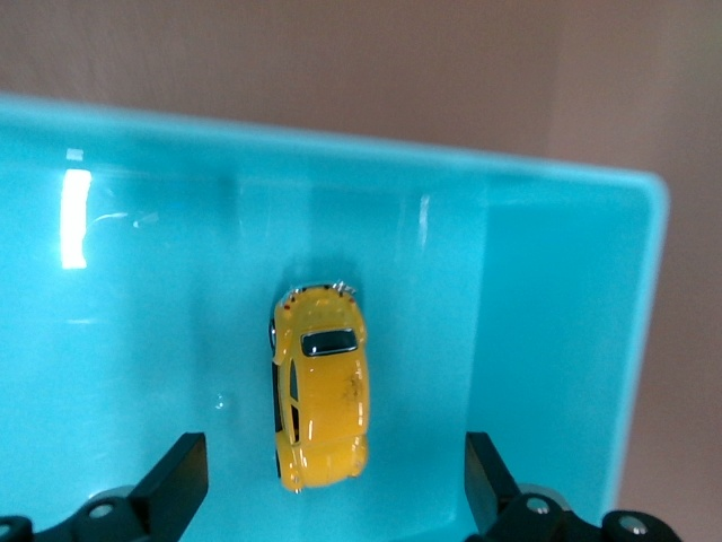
How far does the car extend at its longest?
[A] 63 mm
[B] 93 mm
[C] 42 mm
Answer: B
I need the width of the car.
[A] 24 mm
[B] 45 mm
Answer: B
